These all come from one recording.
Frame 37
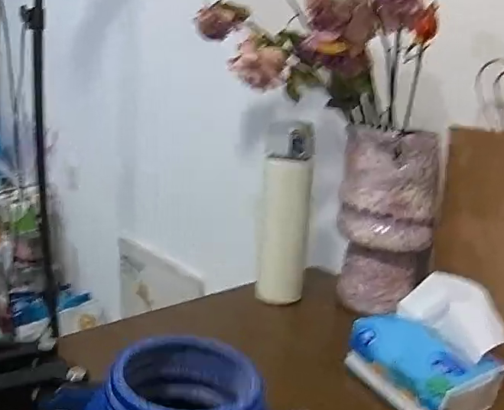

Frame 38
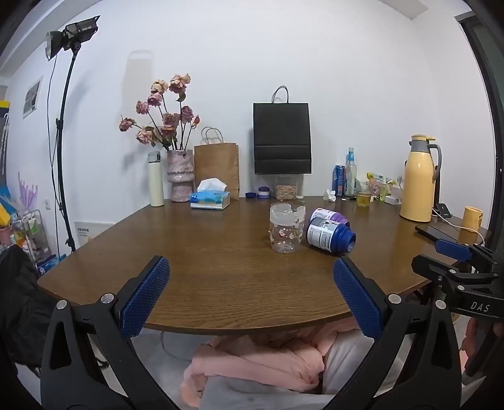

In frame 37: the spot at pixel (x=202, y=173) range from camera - 3.3 feet
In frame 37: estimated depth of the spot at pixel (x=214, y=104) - 3.1 feet
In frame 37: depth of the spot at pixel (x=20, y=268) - 5.4 feet
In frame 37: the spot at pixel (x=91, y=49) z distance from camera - 4.4 feet
